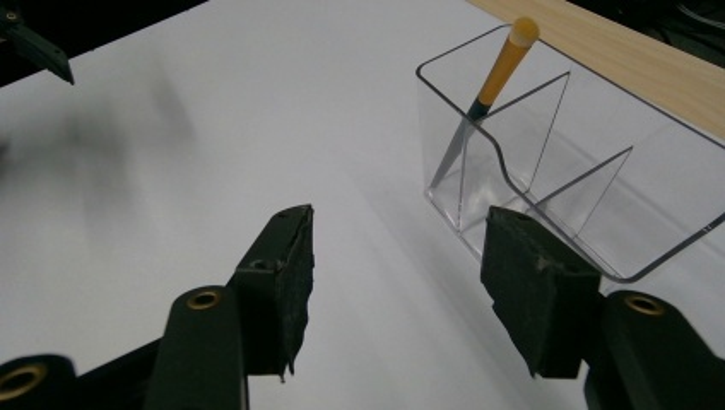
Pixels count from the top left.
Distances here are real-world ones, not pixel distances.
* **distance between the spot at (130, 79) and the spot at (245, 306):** 45 centimeters.
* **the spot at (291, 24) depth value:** 43 centimeters.
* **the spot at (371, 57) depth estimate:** 36 centimeters.
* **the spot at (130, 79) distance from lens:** 42 centimeters.
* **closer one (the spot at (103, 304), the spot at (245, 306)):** The spot at (245, 306).
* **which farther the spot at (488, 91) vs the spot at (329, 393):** The spot at (329, 393).
